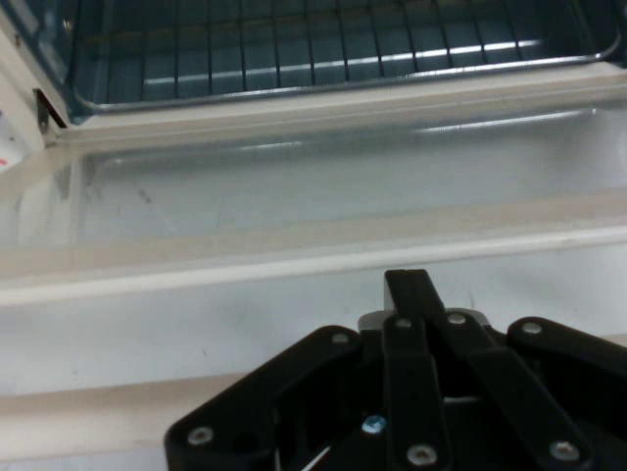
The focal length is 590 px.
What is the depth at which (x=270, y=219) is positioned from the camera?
15.69 inches

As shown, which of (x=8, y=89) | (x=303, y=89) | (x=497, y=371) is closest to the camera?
(x=497, y=371)

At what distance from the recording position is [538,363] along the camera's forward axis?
139 millimetres

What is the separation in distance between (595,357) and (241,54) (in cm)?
35.5

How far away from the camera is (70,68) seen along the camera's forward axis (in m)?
0.397

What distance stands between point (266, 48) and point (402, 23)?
0.323 ft

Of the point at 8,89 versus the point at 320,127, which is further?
the point at 320,127

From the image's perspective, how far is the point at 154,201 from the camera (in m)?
0.409

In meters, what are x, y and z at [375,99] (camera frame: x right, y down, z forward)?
(0.042, -0.092, 0.405)

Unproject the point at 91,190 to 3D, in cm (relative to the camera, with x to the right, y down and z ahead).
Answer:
(-15.2, -3.0, 40.8)

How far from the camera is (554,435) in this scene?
0.097m

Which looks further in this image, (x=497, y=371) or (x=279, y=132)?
(x=279, y=132)

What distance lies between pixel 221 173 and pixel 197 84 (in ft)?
0.219

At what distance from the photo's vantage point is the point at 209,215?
1.325ft

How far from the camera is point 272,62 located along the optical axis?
426 millimetres

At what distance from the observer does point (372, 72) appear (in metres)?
0.415

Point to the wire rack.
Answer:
(322, 44)

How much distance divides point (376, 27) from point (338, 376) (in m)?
0.345
